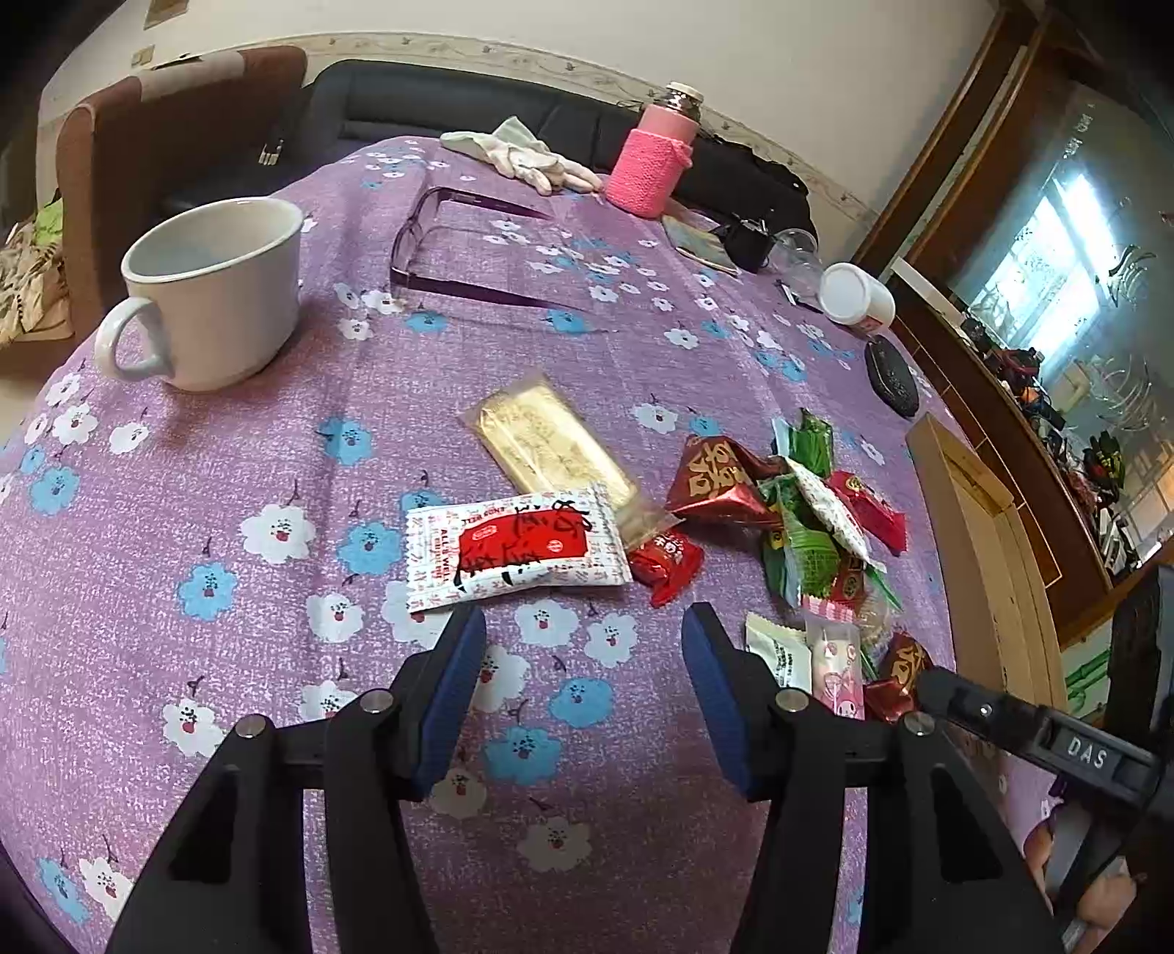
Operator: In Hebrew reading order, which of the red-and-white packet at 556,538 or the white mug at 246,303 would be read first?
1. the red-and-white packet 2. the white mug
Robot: 1. the red-and-white packet
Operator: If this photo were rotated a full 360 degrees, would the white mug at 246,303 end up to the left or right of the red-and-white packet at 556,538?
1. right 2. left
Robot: 2. left
